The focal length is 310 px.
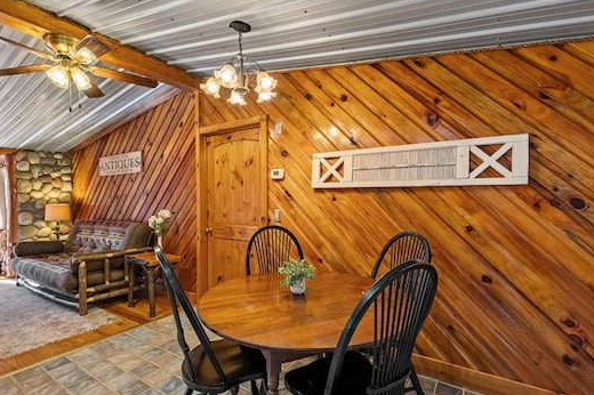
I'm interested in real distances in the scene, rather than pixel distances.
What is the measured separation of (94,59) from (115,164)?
3.48 m

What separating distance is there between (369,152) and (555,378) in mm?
1980

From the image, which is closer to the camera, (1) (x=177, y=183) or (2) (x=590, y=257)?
(2) (x=590, y=257)

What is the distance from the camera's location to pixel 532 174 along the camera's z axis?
2106 mm

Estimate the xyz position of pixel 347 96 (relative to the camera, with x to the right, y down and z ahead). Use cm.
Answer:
(45, -90, 283)

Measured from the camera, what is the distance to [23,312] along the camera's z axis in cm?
360

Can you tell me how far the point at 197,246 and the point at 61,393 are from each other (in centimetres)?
212

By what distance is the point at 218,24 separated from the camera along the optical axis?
2.31 meters

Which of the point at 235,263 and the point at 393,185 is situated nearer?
the point at 393,185

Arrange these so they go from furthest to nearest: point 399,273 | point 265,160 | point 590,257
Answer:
point 265,160
point 590,257
point 399,273

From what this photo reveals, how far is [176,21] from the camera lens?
2330 mm

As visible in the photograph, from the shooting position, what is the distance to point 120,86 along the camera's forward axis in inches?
151

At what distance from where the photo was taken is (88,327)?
318cm

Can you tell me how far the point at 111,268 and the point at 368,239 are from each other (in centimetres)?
329

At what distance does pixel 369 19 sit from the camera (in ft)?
6.77

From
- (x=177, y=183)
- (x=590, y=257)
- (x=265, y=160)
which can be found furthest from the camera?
(x=177, y=183)

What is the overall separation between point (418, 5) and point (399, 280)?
1.58 meters

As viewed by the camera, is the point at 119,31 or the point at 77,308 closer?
the point at 119,31

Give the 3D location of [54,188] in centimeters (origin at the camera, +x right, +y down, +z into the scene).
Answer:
(-461, -16, 583)

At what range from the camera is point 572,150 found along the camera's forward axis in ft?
6.57

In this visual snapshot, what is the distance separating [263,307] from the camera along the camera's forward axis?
5.50 feet

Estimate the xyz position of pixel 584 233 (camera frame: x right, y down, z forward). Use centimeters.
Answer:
(177, 22, 198)

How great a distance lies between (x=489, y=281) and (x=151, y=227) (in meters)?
3.87
